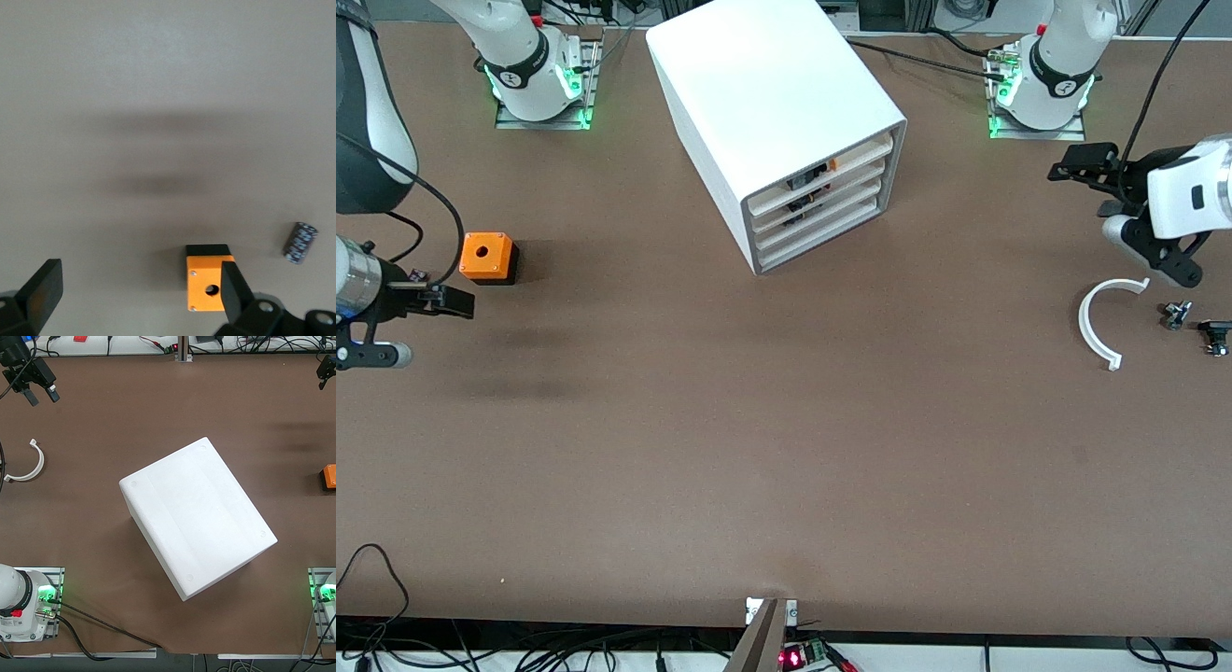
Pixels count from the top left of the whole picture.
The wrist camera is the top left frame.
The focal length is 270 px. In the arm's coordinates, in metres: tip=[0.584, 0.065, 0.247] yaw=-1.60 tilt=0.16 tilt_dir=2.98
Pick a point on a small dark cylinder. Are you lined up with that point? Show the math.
Small dark cylinder: pixel (300, 242)
Spot straight below the gripper: (156, 163)
Gap right in the picture ≈ 0.223 m
Gap up in the picture ≈ -0.126 m
Picture right, in the arm's axes = (cos(yaw), sin(yaw)) = (cos(-1.60), sin(-1.60)) = (-0.029, -1.000)
Picture up, in the arm's axes = (-sin(yaw), cos(yaw)) = (1.000, -0.029)
Move = gap right · picture right + gap up · picture up = 0.223 · (-0.029, -1.000) + (-0.126) · (1.000, -0.029) = (-0.132, -0.219) m
Target = tip + move = (0.584, 0.065) + (-0.132, -0.219) = (0.452, -0.154) m
Distance to move = √((-0.132)² + (-0.219)²) = 0.256 m
Lined up (within 0.02 m)? 0.256 ≥ 0.02, so no
